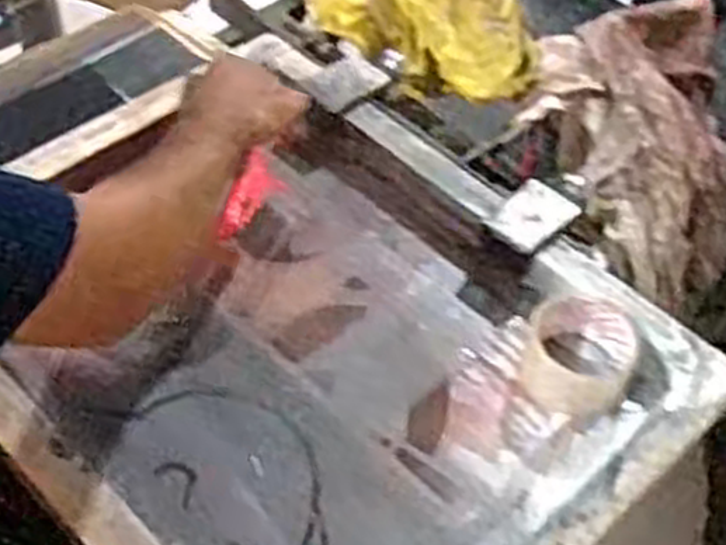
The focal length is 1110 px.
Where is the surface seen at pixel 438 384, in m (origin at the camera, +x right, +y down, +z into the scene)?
(0.061, 0.090, 0.900)

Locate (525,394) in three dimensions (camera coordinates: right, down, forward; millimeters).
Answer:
(132, 98, 907)

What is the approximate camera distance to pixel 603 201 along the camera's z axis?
1.098 meters

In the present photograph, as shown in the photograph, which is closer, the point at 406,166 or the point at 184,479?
the point at 184,479

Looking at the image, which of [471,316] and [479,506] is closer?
[479,506]

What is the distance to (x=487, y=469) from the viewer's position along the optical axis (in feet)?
2.803

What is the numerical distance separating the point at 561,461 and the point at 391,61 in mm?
450

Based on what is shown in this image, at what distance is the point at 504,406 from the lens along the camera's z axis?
2.939ft

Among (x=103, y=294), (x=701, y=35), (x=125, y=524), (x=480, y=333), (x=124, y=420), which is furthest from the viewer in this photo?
(x=701, y=35)

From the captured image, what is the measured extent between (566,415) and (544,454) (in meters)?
0.039

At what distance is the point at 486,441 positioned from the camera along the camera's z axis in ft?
2.855

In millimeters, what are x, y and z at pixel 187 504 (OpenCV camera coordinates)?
(-128, 169, 808)

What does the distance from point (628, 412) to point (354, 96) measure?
1.308 feet

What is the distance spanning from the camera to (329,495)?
0.831 m

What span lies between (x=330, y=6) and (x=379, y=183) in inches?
10.08

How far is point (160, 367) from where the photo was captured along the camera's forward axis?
0.878 meters

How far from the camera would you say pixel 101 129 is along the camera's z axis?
999mm

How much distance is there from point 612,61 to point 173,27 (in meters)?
0.469

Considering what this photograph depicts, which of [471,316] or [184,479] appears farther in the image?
[471,316]

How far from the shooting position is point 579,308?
3.075 feet

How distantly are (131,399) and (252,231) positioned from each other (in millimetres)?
207

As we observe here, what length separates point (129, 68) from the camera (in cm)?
114.6

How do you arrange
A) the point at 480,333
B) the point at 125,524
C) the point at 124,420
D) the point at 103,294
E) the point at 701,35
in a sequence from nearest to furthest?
the point at 103,294, the point at 125,524, the point at 124,420, the point at 480,333, the point at 701,35
